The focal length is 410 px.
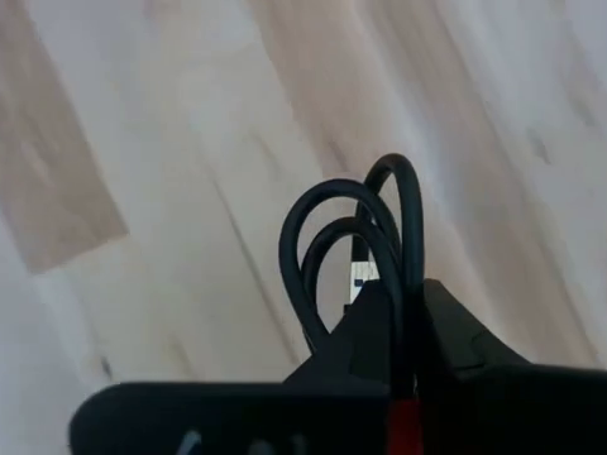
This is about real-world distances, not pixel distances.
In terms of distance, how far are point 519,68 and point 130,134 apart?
0.187 m

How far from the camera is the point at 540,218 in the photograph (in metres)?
0.182

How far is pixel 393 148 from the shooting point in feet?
0.619

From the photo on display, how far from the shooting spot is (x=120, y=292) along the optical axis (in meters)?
0.203

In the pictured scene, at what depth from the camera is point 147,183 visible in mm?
202

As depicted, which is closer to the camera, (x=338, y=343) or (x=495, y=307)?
(x=338, y=343)

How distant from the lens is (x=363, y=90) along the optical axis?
0.625 feet

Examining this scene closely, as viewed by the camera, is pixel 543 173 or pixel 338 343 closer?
pixel 338 343

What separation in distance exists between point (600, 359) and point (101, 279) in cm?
24.1

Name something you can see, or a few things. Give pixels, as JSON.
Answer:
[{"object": "red band", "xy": [400, 413]}]

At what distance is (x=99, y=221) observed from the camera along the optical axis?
0.204 metres

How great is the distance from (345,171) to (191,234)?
7.9 cm

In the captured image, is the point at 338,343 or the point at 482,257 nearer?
the point at 338,343

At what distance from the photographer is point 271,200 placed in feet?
0.640

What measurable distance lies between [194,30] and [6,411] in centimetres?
20.2

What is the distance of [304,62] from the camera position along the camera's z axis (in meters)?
0.194

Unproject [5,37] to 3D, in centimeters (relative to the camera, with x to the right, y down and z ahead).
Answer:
(-14.1, -9.1, 20.9)

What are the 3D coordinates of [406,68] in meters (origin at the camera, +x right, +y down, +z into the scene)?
(0.049, -0.075, 0.188)
